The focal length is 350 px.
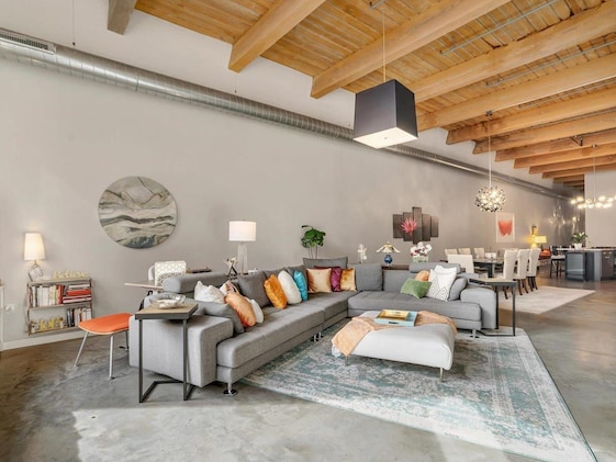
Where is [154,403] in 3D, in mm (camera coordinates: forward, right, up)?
(2656, -1206, -1349)

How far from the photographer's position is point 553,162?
41.2 feet

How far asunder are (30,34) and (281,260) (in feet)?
15.6

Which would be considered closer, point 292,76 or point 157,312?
point 157,312

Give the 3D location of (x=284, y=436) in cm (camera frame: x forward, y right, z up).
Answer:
(225, -15, -134)

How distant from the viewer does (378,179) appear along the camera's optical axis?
8706 millimetres

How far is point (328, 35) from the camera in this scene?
17.1 ft

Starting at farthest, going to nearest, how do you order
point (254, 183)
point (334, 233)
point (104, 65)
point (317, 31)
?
point (334, 233), point (254, 183), point (317, 31), point (104, 65)

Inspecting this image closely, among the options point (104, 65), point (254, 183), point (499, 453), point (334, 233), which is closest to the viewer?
point (499, 453)

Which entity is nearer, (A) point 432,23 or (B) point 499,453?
(B) point 499,453

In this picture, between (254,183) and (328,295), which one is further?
(254,183)

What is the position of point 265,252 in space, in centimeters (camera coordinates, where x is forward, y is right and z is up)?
(625, -78, -40)

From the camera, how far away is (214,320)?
2997mm

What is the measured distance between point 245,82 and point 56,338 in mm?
4682

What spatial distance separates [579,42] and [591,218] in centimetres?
1132

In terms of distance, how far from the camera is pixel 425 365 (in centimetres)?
346

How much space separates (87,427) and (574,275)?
482 inches

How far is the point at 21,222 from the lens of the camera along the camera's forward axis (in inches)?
156

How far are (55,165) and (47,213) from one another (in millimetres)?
609

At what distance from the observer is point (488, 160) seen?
1205 cm

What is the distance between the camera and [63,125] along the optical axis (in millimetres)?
4226

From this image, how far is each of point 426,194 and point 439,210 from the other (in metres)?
0.81

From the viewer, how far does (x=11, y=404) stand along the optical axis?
2.60 meters
